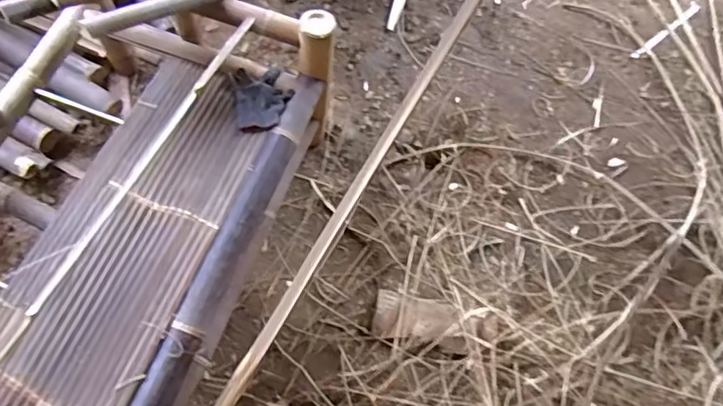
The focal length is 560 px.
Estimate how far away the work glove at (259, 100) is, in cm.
130.9
